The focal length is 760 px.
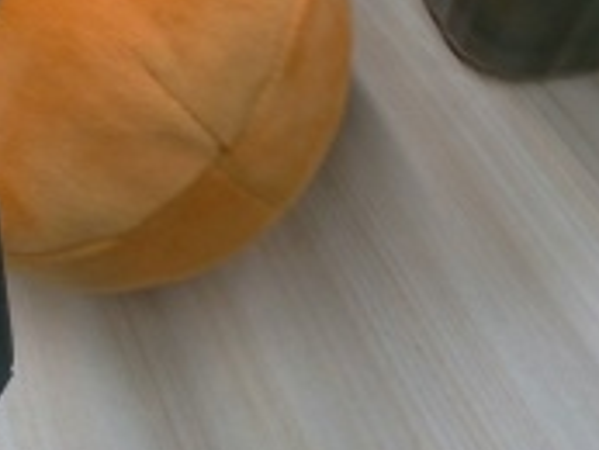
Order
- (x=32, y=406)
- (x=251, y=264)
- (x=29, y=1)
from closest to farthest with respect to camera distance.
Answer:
(x=29, y=1), (x=32, y=406), (x=251, y=264)

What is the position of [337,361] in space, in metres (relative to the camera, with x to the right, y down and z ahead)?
(0.010, 0.035, 0.200)

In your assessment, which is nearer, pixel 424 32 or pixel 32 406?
pixel 32 406

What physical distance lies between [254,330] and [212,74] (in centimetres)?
8.9

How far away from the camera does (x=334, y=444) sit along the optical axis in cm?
19.1

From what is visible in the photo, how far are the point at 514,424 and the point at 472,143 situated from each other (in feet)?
0.280

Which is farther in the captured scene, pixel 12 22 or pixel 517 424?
pixel 517 424

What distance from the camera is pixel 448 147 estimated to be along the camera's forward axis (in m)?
0.234

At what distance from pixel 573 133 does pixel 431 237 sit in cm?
6.3

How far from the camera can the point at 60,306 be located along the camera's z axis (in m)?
0.202

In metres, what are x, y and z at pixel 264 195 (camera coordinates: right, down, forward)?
(-0.007, -0.006, 0.155)

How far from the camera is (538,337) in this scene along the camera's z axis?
0.207 meters

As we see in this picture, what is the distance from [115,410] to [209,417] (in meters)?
0.023

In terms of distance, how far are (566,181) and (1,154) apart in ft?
0.544

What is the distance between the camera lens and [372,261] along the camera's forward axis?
0.214 m

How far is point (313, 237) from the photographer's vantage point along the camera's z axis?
217 mm

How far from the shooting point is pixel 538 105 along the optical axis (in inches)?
9.59

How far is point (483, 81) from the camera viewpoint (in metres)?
0.247

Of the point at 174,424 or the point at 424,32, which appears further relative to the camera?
the point at 424,32

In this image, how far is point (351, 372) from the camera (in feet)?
0.654

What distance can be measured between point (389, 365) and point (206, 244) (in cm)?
7.0

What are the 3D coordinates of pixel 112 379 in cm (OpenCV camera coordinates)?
(-4.8, 3.9, 19.5)

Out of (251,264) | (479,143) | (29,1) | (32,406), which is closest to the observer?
(29,1)
